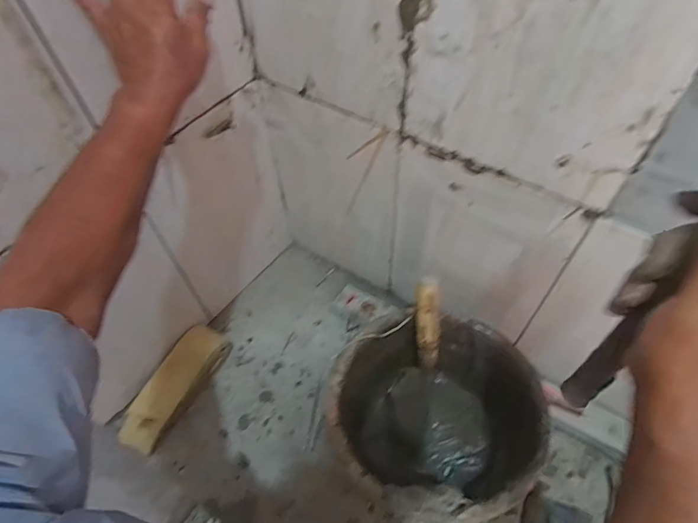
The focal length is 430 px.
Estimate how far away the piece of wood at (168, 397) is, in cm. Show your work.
Edge pixels: (215, 330), (128, 446)
True span ≈ 26.0 cm
Apparent span = √((215 − 128)² + (446 − 330)²) = 145 px
Depth = focal length × true span / apparent span = 430 × 26.0 / 145 = 77.1 cm
